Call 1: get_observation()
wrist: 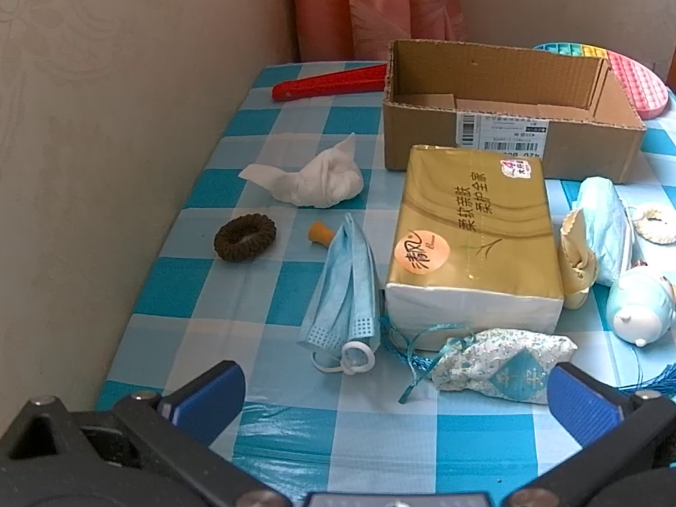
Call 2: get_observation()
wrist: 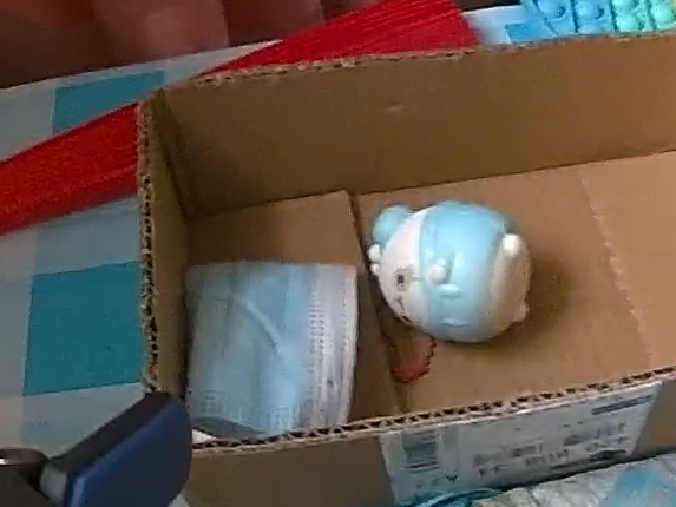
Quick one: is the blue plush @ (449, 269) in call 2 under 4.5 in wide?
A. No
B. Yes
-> B
